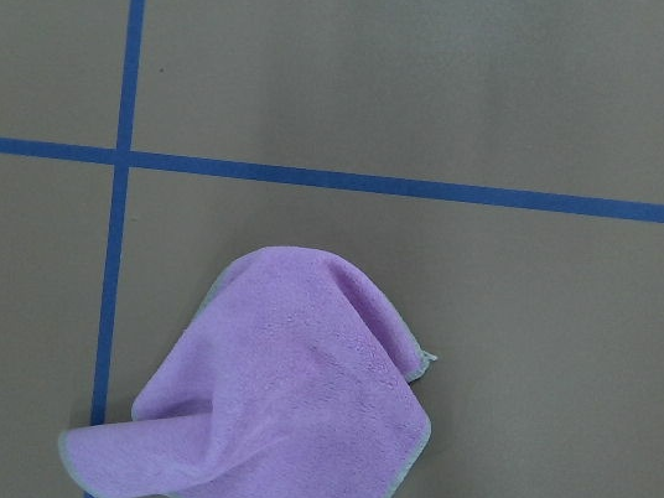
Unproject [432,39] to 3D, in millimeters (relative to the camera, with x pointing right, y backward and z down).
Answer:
(59, -335, -122)

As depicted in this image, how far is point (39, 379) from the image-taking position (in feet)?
1.263

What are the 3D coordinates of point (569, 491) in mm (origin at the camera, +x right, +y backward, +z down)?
(139, -332, 142)

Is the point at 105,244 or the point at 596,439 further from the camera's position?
the point at 105,244

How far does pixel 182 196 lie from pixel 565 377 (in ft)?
0.840

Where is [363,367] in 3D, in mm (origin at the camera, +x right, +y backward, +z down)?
(18, -320, 66)

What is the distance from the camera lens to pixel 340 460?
1.141 feet

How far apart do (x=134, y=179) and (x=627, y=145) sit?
296mm

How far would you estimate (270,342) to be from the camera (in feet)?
1.010

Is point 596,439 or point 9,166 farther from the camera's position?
point 9,166

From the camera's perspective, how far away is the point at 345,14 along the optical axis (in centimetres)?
34.3

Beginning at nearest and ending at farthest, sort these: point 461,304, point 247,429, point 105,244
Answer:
point 247,429 → point 461,304 → point 105,244

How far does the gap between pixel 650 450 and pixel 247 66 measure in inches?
12.92

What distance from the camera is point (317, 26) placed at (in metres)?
0.346

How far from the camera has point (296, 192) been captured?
352 millimetres

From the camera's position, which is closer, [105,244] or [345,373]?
[345,373]

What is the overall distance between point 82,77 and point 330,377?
24.7 cm

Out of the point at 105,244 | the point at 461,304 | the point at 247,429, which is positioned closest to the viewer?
the point at 247,429

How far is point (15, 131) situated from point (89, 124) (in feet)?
0.176

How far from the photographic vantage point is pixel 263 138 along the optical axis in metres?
0.354

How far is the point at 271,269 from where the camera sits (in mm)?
315

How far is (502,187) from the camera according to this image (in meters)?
0.332

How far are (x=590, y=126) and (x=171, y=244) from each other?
26.0 centimetres
